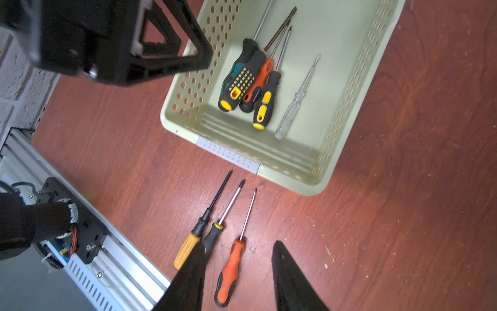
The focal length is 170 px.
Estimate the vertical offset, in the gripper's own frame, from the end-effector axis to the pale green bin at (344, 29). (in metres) The TCP, moving up or down in the tool frame to center on the pale green bin at (344, 29), needs to go 0.125 m up.
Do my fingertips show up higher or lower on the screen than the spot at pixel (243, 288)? The fingertips are higher in the photo.
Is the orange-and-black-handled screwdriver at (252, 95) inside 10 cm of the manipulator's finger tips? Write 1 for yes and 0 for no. 0
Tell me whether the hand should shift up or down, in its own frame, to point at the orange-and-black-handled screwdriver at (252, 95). For pointing at the orange-and-black-handled screwdriver at (252, 95), the required vertical shift in the gripper's own frame is up.
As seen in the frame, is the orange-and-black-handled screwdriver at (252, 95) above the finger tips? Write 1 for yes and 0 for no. 1.
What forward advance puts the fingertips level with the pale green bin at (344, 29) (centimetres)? Estimated 23.9 cm.
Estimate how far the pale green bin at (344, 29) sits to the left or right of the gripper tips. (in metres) For the pale green bin at (344, 29): 0.145 m to the right.
